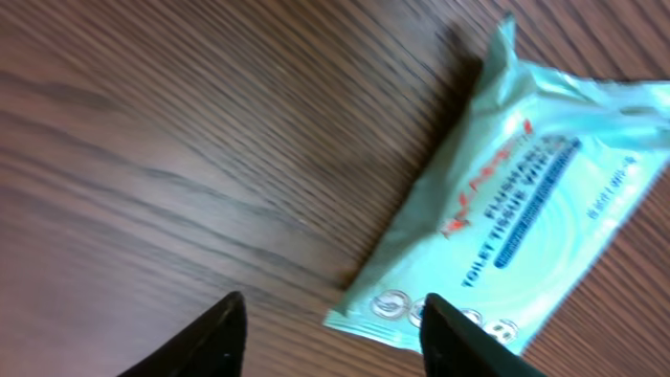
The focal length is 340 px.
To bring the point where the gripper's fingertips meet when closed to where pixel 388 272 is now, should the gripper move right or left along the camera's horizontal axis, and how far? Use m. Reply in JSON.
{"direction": "right", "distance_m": 0.024}

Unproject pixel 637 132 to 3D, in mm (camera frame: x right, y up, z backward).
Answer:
(109, 19, -120)

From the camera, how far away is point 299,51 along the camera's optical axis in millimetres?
115

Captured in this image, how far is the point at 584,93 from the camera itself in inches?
4.53

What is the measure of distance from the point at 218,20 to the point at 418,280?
0.405 ft

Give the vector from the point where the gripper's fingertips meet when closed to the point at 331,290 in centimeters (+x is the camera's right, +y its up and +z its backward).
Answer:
(0.0, -1.3, -6.1)

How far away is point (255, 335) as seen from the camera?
0.167 m

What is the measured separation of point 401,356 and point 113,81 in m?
0.176

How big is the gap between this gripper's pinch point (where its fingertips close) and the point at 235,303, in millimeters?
26

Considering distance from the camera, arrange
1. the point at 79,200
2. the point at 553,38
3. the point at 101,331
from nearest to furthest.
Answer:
1. the point at 553,38
2. the point at 79,200
3. the point at 101,331

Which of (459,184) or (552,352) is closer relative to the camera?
(459,184)

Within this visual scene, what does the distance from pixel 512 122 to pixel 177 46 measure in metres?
0.114

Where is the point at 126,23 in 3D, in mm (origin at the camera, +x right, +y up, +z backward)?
(-68, 54, -111)

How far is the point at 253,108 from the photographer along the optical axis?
4.82 inches

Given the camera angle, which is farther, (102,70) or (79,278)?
(79,278)

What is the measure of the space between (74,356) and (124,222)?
3.60 inches

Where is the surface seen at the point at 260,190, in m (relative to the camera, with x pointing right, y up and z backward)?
(-0.029, -0.001, -0.135)

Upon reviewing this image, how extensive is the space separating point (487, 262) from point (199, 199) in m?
0.120

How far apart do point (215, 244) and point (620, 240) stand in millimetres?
174

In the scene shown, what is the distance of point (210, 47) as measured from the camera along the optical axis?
0.114m

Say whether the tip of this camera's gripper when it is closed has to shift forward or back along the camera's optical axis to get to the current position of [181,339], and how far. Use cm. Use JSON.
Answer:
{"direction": "back", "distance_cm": 2.8}

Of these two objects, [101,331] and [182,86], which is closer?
[182,86]

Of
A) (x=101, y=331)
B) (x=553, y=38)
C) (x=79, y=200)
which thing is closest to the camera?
(x=553, y=38)

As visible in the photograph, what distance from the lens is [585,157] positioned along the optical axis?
12.5 cm

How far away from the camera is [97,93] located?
0.395ft

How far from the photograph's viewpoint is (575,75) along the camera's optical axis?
117 millimetres

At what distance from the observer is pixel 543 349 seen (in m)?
0.170
